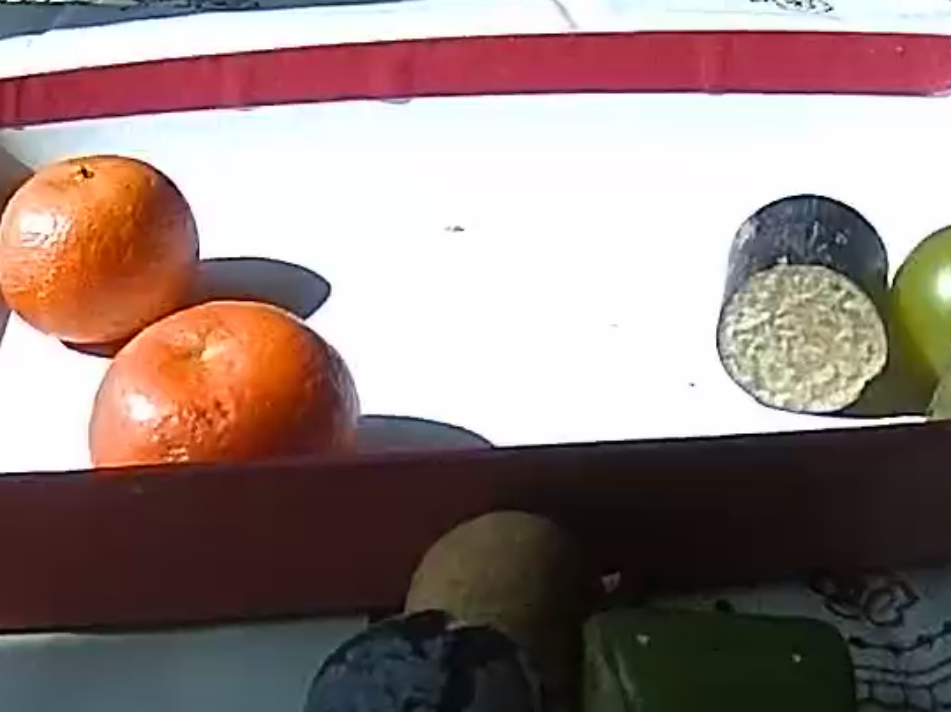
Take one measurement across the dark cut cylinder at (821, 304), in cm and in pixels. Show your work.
True size: about 3.1 cm
Edge pixels: (720, 304), (884, 304)
Apparent size = 884 - 720 = 164 px
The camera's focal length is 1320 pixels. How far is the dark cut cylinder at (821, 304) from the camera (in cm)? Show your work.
Distance = focal length * true size / apparent size = 1320 * 3.1 / 164 = 25.0 cm
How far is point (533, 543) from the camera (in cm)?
17.8
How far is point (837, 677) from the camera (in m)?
0.155
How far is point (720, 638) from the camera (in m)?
0.160
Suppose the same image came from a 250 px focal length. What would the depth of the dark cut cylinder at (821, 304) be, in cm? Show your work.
Distance = focal length * true size / apparent size = 250 * 3.1 / 164 = 4.7 cm
